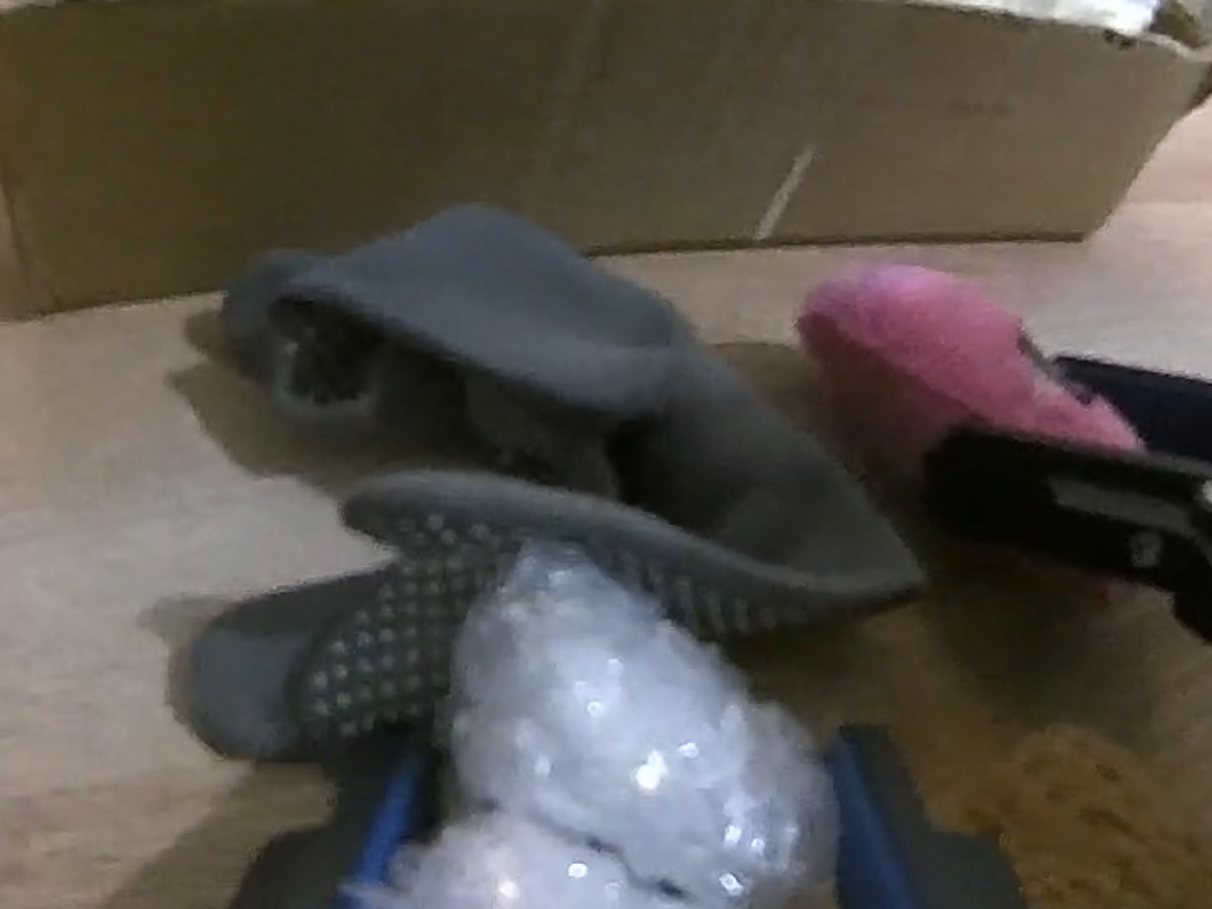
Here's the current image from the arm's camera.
Which horizontal direction does the cardboard box at x=606, y=66 take toward the pink plush in this image, right or left? -> Right.
in this photo, which way does the bubble wrap at x=606, y=725 have to slide to end up at the pink plush: right or left? -> Right.
hey, quick one: if someone slid the bubble wrap at x=606, y=725 over to the cardboard box at x=606, y=66, would it be getting closer to the camera or farther from it? -> Farther.
relative to the cardboard box at x=606, y=66, is the bubble wrap at x=606, y=725 down or up in the photo -> Down.
On screen, relative to the cardboard box at x=606, y=66, is the pink plush up or down? -> Down.
If the bubble wrap at x=606, y=725 were pushed to the pink plush, would it move closer to the viewer or farther from the viewer? -> Farther.
